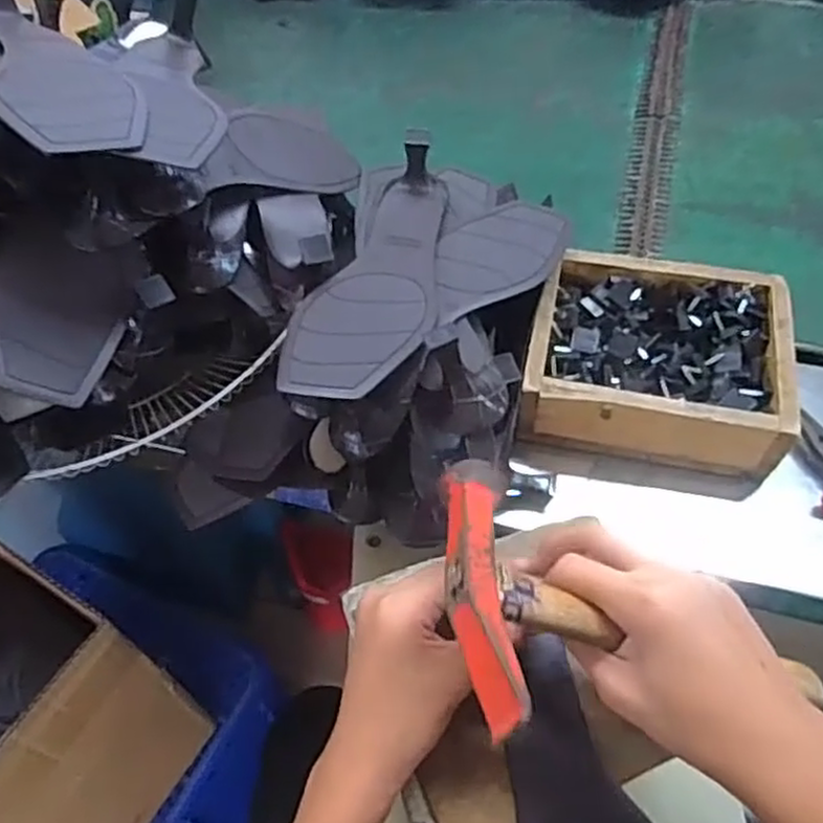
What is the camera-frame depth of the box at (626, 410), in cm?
55.6
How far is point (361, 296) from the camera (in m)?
0.487
